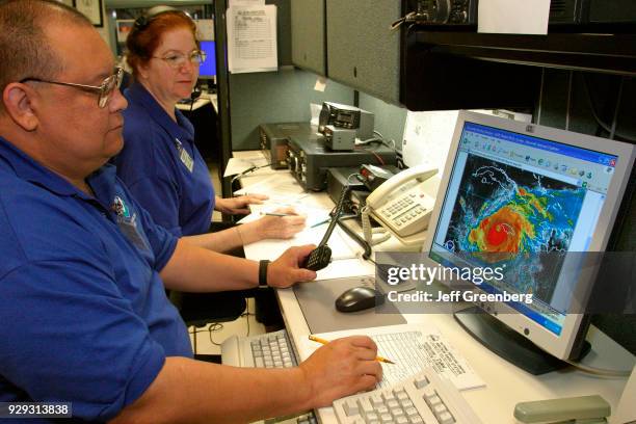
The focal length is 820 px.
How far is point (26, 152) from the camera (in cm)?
108.7
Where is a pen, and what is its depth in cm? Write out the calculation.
Location: (326, 341)
Endpoints: (309, 337), (394, 363)
Size in pixels = √((394 − 309)² + (363 − 337)²) = 89 px
True size ≈ 13.2 cm
Distance from the camera = focal length × true size ÷ size in pixels = 820 × 13.2 ÷ 89 = 121.6 cm
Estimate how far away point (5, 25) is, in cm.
104.7
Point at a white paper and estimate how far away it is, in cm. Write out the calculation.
Location: (404, 359)
Endpoints: (302, 340), (483, 381)
Size in pixels = √((483 − 302)² + (381 − 340)²) = 186 px
True size ≈ 26.4 cm
Distance from the camera = focal length × true size ÷ size in pixels = 820 × 26.4 ÷ 186 = 116.4 cm
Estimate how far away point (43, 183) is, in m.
1.075
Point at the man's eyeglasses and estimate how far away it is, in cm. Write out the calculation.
Location: (99, 89)
Endpoints: (20, 81), (118, 86)
Size in pixels = √((118 − 20)² + (86 − 81)²) = 98 px
True size ≈ 13.5 cm
Distance from the camera = focal length × true size ÷ size in pixels = 820 × 13.5 ÷ 98 = 113.0 cm
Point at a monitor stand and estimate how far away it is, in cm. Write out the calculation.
Location: (509, 342)
Endpoints: (453, 314), (563, 367)
Size in pixels = √((563 − 453)² + (367 − 314)²) = 122 px
True size ≈ 17.9 cm
Distance from the camera = focal length × true size ÷ size in pixels = 820 × 17.9 ÷ 122 = 120.3 cm
